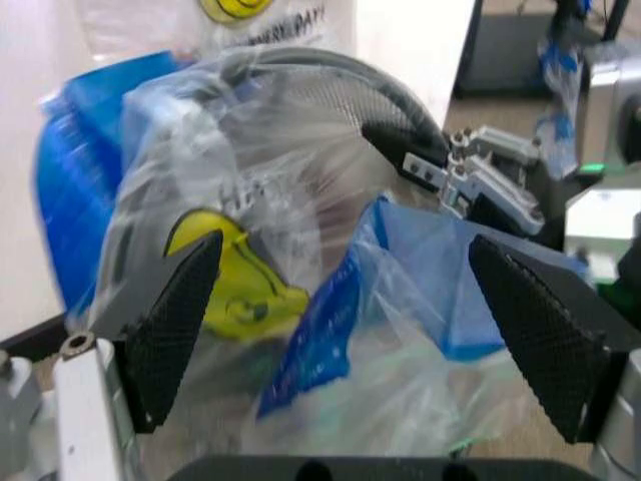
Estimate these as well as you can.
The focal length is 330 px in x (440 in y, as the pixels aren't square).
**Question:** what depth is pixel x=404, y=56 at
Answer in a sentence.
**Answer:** From the viewpoint of this photo, pixel x=404, y=56 is 23.8 in away.

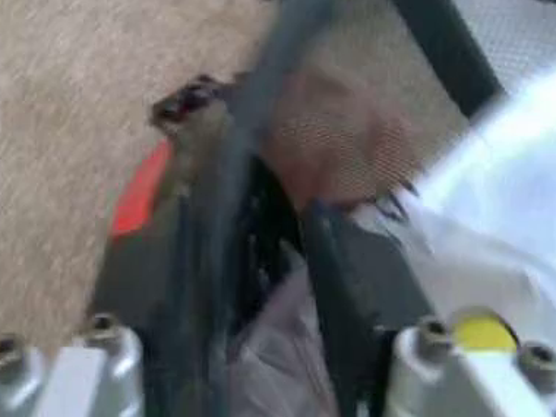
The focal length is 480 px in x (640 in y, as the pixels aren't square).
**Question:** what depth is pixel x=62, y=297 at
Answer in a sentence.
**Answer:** From the viewpoint of this photo, pixel x=62, y=297 is 13.0 in away.

